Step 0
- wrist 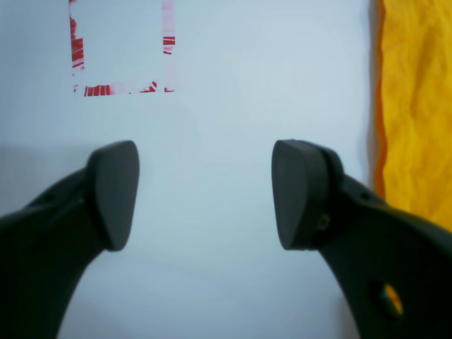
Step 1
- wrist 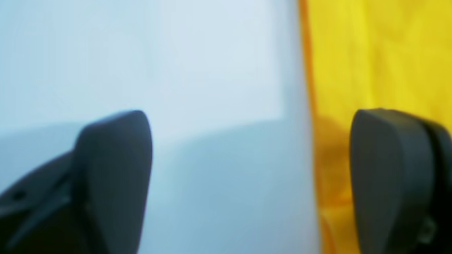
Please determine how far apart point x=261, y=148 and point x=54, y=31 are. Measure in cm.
8.3
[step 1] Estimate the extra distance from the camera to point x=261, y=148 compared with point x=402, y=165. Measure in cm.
5.8
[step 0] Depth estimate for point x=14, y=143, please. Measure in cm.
20.5
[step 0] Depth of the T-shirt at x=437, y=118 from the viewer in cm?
18.5
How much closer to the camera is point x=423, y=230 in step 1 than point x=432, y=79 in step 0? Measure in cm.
11.1
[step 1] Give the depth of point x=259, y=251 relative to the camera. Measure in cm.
13.0
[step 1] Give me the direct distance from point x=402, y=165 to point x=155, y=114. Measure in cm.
8.8
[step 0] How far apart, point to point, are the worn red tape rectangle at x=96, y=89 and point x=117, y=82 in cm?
1.9
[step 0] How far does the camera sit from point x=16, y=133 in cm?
20.5
